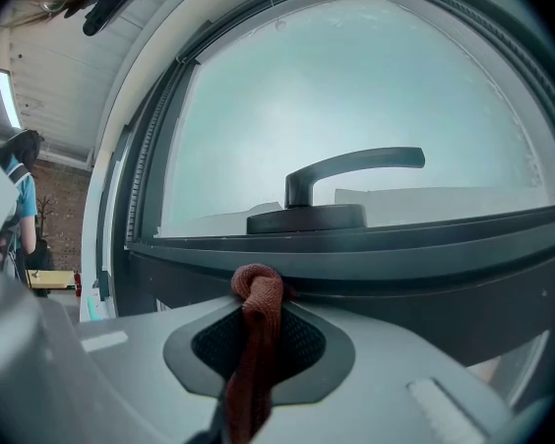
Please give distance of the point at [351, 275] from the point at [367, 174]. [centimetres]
12.4
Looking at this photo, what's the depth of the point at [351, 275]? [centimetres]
8.2
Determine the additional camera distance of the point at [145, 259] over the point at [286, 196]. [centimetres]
5.8
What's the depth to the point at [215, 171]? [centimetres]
25.4
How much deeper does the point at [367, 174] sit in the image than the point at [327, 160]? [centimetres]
2.4
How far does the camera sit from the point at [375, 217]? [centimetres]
14.2
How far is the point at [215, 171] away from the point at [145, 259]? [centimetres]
21.2
